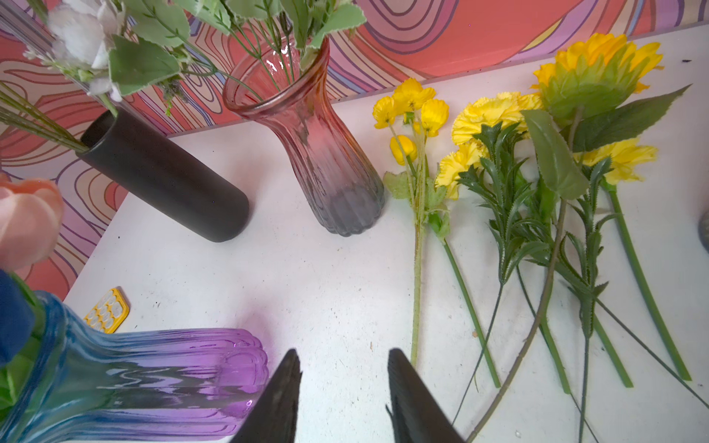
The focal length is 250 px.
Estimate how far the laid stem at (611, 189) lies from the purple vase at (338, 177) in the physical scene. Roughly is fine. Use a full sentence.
The laid stem at (611, 189) lies at a distance from the purple vase at (338, 177) of about 29 cm.

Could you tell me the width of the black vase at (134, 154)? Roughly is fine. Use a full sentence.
Side to side, the width of the black vase at (134, 154) is about 9 cm.

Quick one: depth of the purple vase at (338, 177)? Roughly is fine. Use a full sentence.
Judging by eye, the purple vase at (338, 177) is 28 cm from the camera.

